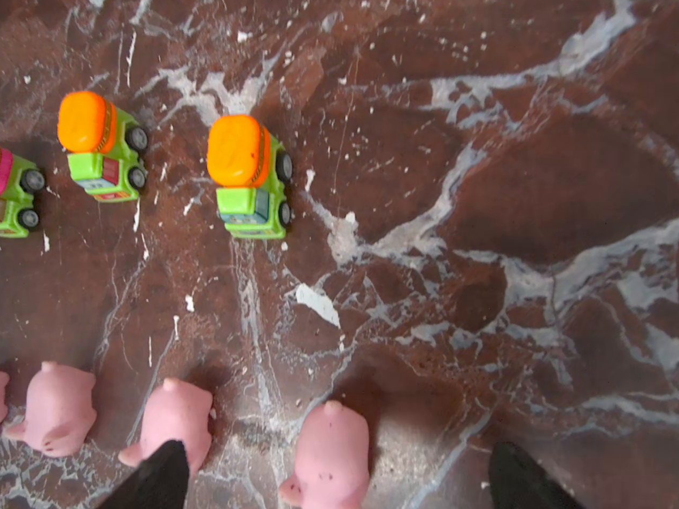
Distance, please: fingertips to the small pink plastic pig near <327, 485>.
2.4 inches
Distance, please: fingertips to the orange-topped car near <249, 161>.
4.4 inches
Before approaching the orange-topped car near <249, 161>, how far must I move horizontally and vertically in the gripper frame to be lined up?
left 1.3 inches; up 2.0 inches
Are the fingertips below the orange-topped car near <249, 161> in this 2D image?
yes
